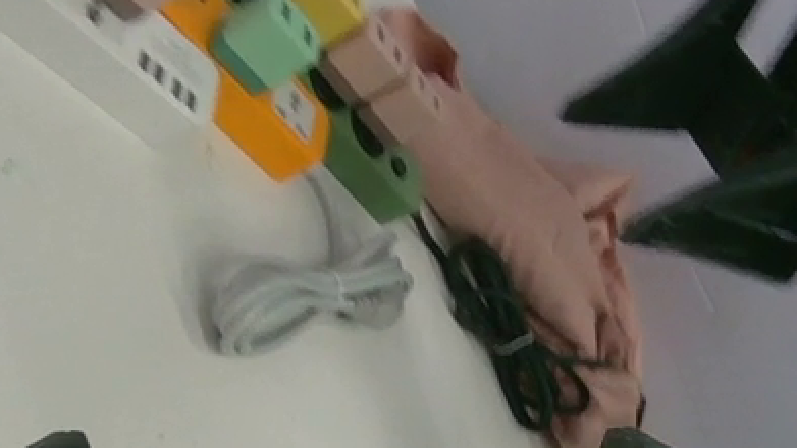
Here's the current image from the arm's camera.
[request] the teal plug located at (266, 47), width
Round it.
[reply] about 5 cm
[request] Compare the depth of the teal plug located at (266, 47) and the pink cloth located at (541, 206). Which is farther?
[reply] the pink cloth
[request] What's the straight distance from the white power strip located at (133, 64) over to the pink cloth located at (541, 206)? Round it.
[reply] about 37 cm
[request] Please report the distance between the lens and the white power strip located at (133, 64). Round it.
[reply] about 42 cm
